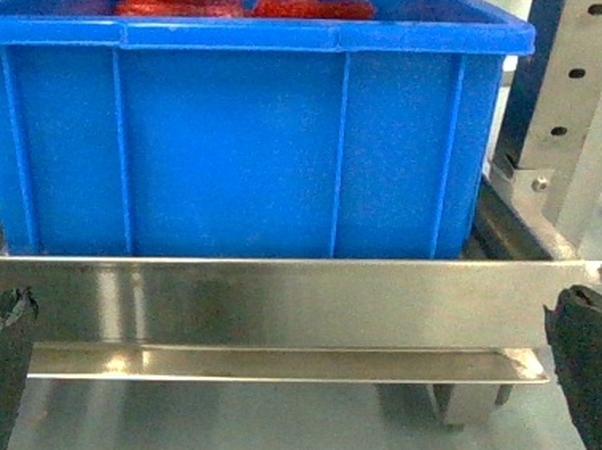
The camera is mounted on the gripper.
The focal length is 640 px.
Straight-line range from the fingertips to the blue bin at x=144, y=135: 30.2 cm.
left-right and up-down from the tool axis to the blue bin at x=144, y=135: 6.6 cm to the left, 11.4 cm down.
